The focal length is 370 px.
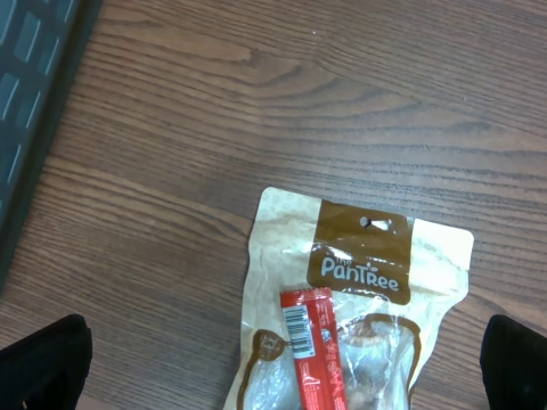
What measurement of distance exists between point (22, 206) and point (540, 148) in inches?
15.02

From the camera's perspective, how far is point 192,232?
10.85 inches

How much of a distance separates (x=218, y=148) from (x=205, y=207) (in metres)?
0.045

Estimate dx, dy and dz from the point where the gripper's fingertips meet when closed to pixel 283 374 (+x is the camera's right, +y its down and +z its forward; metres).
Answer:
(0.006, 0.080, 0.152)

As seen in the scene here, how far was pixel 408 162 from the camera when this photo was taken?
272mm

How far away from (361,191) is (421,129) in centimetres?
6.5

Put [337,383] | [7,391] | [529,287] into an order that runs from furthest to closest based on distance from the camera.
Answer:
1. [529,287]
2. [337,383]
3. [7,391]

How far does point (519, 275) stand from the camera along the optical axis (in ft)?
0.875

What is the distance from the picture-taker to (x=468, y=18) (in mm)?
275

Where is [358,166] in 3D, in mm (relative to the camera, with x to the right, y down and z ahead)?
(63, -28, 274)

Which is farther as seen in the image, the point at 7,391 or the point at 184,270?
the point at 184,270

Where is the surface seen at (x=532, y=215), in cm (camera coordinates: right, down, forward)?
(19.2, 0.8, 26.8)

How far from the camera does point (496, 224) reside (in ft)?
0.881

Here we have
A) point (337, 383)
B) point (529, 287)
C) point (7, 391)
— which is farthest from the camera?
point (529, 287)

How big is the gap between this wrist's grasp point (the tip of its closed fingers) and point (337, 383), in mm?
164

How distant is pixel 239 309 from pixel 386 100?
0.622ft

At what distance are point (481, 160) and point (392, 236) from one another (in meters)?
0.089

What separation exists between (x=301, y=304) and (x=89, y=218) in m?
0.170

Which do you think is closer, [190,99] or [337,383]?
[337,383]

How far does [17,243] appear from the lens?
27.7 cm

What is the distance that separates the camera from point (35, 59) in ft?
0.728

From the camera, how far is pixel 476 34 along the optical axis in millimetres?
274

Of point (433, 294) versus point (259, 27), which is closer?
point (433, 294)

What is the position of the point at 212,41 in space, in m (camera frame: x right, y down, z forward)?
(-0.046, -0.124, 0.281)

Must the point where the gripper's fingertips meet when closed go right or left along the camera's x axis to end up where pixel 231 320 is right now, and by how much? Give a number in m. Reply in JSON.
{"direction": "left", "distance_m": 0.031}

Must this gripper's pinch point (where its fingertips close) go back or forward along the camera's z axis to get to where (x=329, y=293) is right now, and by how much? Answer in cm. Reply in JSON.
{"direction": "forward", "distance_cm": 14.7}

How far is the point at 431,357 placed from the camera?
0.267 meters
